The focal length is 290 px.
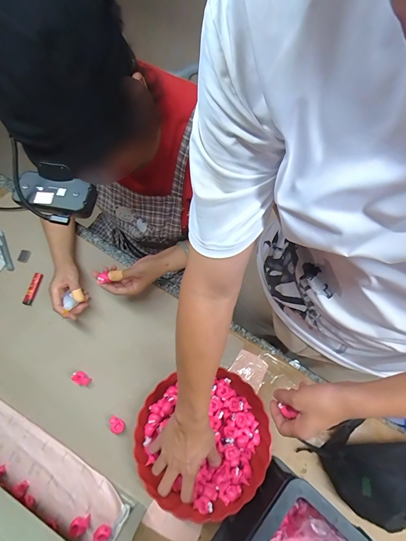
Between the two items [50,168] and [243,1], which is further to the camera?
[50,168]

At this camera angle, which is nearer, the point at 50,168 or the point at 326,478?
the point at 50,168

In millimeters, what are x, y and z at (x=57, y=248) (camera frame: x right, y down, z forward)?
(-325, -49, 641)

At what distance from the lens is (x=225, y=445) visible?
0.52 metres

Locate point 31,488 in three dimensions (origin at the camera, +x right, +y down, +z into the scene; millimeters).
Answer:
(-309, 392, 516)

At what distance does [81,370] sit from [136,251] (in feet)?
1.11

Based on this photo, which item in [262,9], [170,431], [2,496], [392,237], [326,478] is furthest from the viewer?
[326,478]

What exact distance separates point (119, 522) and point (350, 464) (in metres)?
0.41

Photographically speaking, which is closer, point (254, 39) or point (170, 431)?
point (254, 39)

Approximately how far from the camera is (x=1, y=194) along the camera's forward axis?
2.442 feet

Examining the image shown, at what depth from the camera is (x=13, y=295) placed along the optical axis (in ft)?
2.16

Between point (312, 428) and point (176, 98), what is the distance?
0.55 m

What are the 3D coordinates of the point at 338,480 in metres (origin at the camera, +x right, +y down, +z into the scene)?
(0.241, 0.373, 0.510)

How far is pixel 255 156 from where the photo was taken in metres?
0.24

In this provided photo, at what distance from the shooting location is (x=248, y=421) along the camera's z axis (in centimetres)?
54.3

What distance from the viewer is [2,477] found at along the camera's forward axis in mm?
520

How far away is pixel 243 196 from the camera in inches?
10.31

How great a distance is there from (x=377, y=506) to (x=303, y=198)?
55.1cm

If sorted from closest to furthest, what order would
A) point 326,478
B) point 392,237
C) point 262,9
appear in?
point 262,9 < point 392,237 < point 326,478

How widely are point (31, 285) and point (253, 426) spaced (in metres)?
0.57

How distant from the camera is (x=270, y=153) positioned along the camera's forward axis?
23.8 centimetres

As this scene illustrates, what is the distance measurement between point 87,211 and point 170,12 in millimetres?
643

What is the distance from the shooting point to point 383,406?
328 mm
